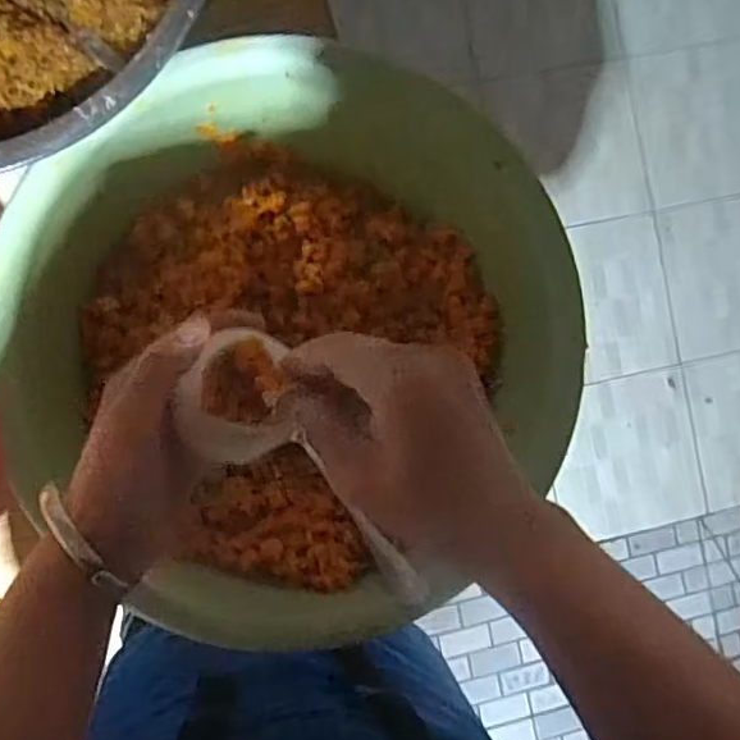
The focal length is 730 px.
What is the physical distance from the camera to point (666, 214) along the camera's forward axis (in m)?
1.436

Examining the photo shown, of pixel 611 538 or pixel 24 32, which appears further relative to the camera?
pixel 611 538

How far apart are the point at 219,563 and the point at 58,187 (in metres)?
0.256

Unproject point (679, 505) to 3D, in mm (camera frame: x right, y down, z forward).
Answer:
(573, 257, 1461)

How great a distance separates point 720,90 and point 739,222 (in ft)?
0.825

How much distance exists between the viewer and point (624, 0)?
139.3 cm

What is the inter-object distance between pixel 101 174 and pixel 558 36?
1.188 meters

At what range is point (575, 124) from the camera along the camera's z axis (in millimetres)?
1420

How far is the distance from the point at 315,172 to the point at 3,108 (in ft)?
0.711

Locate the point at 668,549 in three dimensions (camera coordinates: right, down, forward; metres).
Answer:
(0.555, 0.343, 1.460)

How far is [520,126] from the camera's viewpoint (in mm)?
1418

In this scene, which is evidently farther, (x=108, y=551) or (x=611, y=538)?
(x=611, y=538)

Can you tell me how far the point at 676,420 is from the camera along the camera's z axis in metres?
1.461

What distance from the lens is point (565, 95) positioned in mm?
1413

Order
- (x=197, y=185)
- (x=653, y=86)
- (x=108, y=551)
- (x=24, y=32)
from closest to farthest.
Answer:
(x=108, y=551)
(x=24, y=32)
(x=197, y=185)
(x=653, y=86)

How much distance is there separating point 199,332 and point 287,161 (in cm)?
26.7

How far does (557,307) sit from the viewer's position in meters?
0.485

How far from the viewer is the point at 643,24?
140.2cm

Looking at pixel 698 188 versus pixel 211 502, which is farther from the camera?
pixel 698 188

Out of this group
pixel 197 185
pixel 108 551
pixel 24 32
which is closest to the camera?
pixel 108 551

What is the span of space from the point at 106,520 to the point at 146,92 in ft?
0.839

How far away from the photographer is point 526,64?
1.397 meters

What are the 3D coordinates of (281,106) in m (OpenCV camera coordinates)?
(-0.061, -0.171, 0.473)
